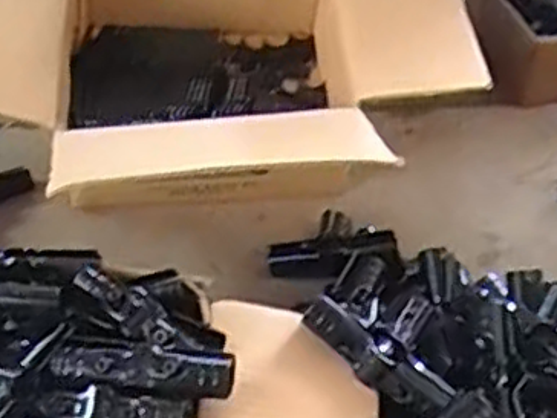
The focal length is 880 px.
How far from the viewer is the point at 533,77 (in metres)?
1.083

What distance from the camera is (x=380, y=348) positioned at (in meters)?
0.703

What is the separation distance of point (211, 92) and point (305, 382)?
514 millimetres

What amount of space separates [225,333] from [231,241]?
33.5cm

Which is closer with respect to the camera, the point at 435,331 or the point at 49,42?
the point at 435,331

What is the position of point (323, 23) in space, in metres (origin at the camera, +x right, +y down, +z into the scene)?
(0.055, -0.227, 1.080)

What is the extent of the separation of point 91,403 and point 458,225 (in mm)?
501

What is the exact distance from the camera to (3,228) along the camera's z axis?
0.929m

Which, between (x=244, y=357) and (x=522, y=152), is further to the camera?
(x=522, y=152)

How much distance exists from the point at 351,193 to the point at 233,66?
0.804 ft

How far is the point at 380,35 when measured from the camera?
1.041 metres

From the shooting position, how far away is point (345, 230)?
3.033 feet

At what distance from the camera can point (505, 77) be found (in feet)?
3.540

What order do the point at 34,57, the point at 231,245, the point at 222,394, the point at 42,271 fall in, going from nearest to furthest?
the point at 222,394
the point at 42,271
the point at 34,57
the point at 231,245

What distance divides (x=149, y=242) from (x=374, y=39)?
0.355 meters

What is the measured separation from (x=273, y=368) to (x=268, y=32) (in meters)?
0.552

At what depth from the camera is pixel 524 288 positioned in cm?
79.4

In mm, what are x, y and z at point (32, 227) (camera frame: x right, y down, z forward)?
(-264, 20, 936)

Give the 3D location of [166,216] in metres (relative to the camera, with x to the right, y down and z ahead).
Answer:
(-0.124, 0.008, 0.966)

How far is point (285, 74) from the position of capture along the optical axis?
1132mm

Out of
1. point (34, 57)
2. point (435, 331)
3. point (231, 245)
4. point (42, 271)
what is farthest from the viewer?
point (231, 245)

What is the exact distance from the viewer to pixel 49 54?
2.950ft

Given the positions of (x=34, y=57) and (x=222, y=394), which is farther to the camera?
(x=34, y=57)
